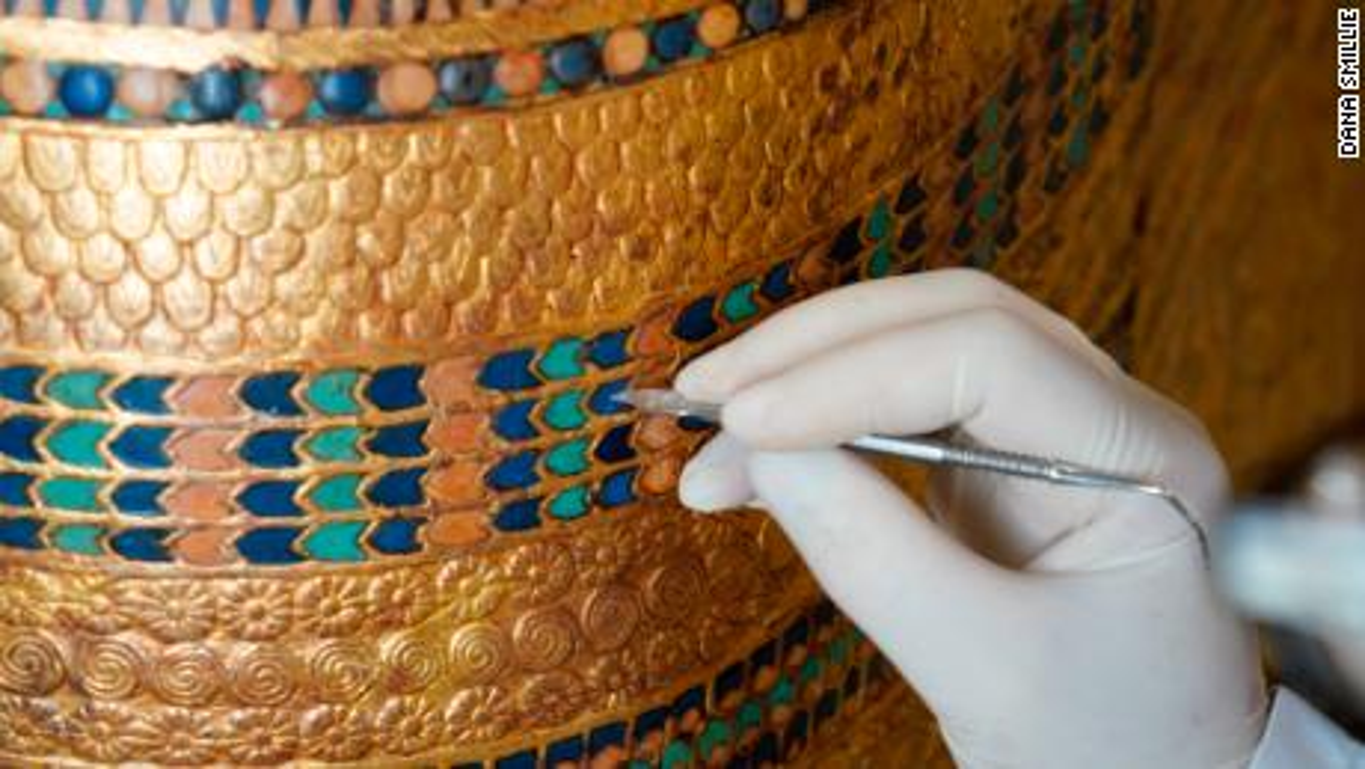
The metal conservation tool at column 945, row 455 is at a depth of 96 centimeters.
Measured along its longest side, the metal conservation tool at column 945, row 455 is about 15 centimeters.
